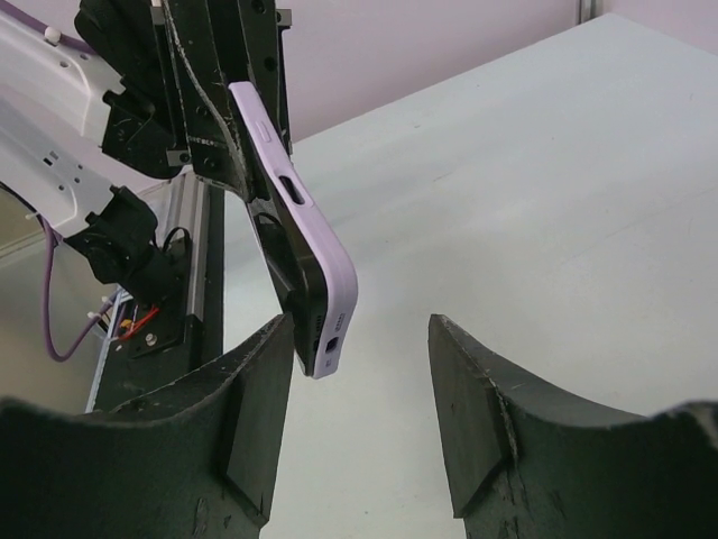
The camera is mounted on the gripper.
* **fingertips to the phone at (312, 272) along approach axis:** 0.013 m
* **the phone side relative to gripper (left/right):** left
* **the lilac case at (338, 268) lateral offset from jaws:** 0.007 m left
